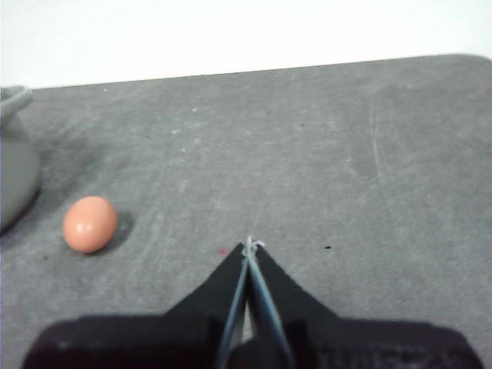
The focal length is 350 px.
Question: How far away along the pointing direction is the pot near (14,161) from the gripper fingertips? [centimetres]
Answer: 19.6

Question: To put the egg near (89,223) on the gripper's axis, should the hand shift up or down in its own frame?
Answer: down

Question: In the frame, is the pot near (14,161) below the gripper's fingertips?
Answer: no

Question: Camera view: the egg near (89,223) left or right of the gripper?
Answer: left

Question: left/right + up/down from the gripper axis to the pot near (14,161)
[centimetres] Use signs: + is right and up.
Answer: (-22.2, -2.7)

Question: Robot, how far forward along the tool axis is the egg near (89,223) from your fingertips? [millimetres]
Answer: 144

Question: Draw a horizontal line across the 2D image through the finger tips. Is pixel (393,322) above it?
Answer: no

